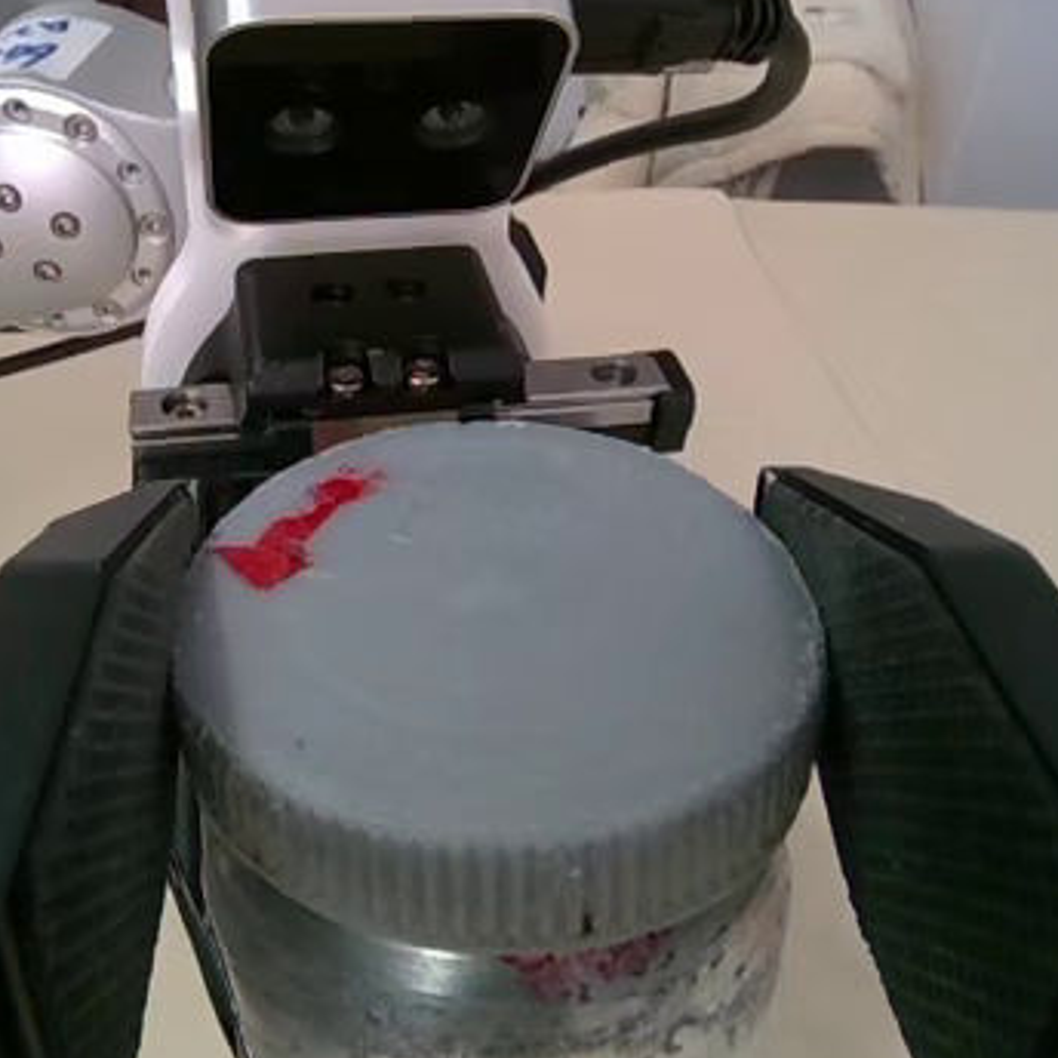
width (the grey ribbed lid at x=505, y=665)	44 mm
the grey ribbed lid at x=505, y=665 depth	82 mm
